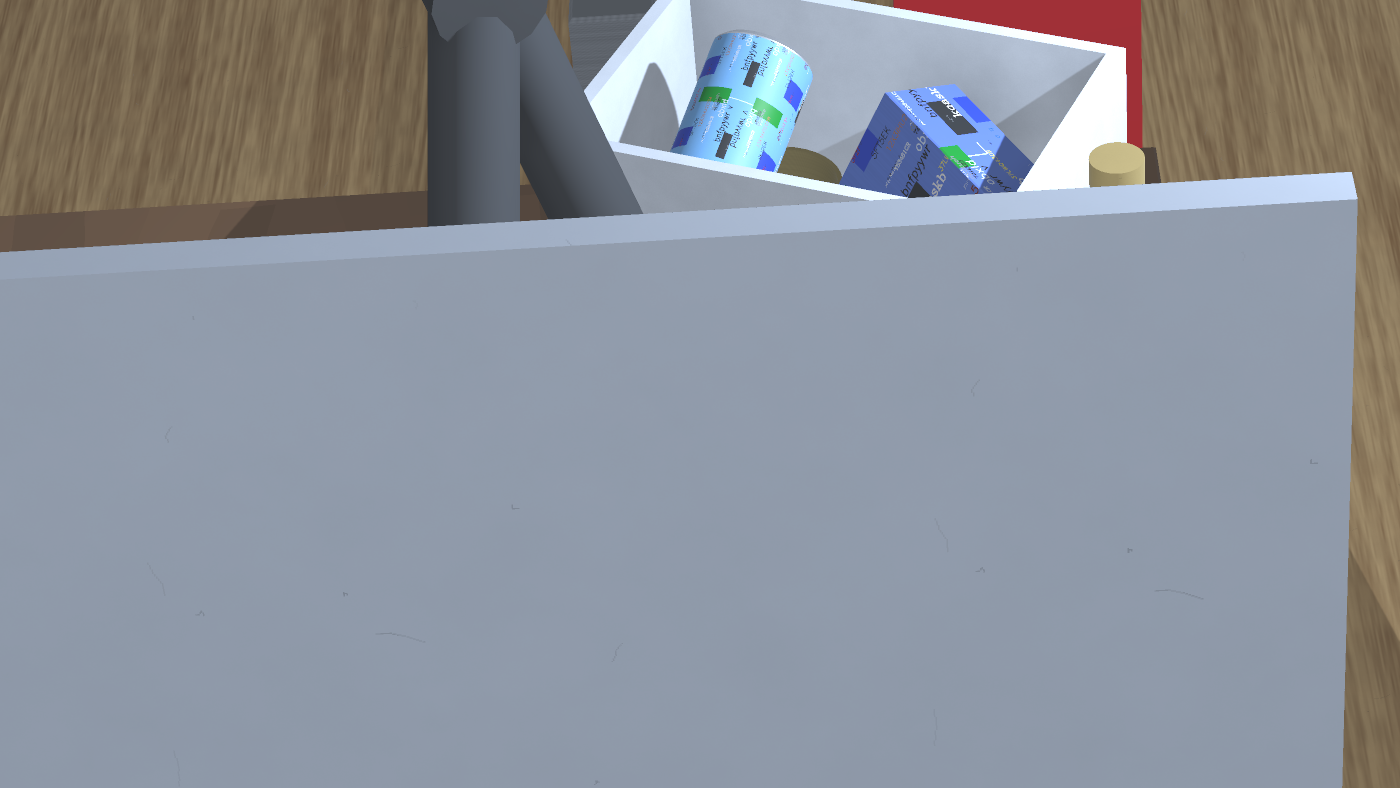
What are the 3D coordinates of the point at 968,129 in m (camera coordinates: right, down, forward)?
(0.165, -0.163, 2.623)

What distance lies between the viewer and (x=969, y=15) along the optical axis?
154.02 inches

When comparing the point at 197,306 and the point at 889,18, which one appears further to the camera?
the point at 889,18

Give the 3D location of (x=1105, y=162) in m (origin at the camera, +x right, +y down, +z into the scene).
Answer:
(0.217, -0.124, 2.283)

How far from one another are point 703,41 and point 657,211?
7.81 inches

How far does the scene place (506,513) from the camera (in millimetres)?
1857

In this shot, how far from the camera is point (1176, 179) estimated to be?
425.0 cm

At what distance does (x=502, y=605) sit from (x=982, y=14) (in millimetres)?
2099

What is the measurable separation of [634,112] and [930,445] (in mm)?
871

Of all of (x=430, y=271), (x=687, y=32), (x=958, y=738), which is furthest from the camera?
(x=687, y=32)

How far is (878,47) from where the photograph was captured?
267.7 centimetres

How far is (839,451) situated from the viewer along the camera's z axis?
183.7 cm

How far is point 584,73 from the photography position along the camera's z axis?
13.411ft

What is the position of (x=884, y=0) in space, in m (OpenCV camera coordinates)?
(0.197, -0.421, 4.554)

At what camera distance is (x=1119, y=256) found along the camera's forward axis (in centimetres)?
177.4

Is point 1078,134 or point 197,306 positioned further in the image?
point 1078,134

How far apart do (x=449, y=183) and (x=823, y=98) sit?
1.522 ft

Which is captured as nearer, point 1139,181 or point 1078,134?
point 1139,181

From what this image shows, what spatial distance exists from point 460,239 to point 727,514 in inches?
7.08

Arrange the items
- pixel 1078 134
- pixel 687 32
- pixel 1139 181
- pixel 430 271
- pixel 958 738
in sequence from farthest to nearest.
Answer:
pixel 687 32, pixel 1078 134, pixel 1139 181, pixel 958 738, pixel 430 271

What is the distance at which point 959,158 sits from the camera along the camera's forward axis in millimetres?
2591

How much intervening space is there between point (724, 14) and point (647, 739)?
87.3 centimetres

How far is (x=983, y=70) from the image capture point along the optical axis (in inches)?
104.46
